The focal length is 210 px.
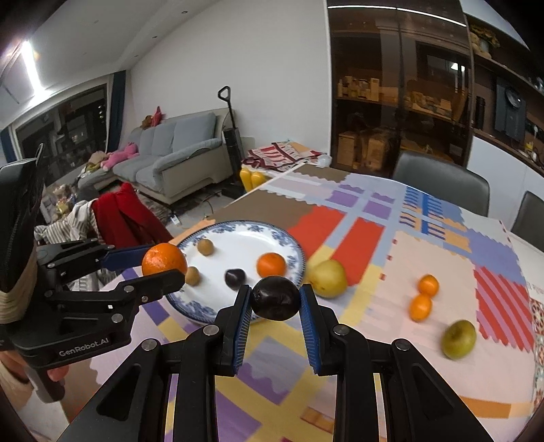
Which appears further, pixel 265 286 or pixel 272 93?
pixel 272 93

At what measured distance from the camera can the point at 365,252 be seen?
323 mm

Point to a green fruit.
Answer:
(458, 339)

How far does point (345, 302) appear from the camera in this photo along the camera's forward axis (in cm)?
25.0

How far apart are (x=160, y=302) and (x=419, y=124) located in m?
1.358

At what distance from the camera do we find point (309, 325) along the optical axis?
86mm

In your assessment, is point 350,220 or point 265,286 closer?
point 265,286

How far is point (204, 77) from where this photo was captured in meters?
1.765

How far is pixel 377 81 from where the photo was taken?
852 millimetres

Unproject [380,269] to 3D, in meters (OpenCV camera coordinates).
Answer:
(0.161, 0.054, 0.290)

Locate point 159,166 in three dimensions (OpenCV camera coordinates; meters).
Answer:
(-0.934, -0.545, 1.441)

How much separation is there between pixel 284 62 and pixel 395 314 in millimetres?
1833

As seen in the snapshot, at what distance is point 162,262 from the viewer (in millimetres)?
147

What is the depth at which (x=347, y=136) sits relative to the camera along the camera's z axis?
1.164 metres

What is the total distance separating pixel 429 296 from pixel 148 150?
3567mm

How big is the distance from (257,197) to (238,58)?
1.860 m

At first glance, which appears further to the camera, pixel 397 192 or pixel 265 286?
pixel 397 192

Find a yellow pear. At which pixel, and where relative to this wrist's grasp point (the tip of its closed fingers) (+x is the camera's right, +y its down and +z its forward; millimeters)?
(328, 278), offset (61, 15, 108)

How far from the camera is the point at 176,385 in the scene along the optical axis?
16.3cm

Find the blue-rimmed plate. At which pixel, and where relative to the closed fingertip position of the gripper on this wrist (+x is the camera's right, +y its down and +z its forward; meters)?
(190, 311), offset (-0.105, 0.058, 0.101)

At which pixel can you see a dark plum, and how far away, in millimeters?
(276, 298), 106 millimeters

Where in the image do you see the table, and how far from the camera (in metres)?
[425,245], 0.325 metres
